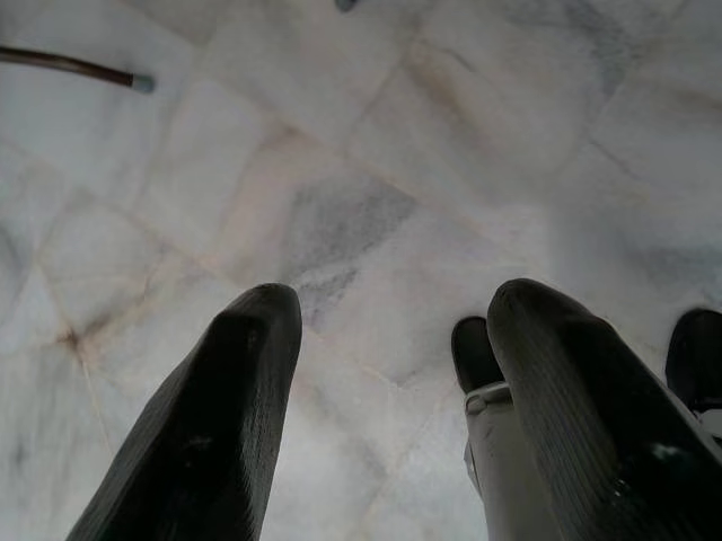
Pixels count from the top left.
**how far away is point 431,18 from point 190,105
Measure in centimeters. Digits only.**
40.2

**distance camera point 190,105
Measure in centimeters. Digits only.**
74.4

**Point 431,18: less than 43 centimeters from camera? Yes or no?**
no

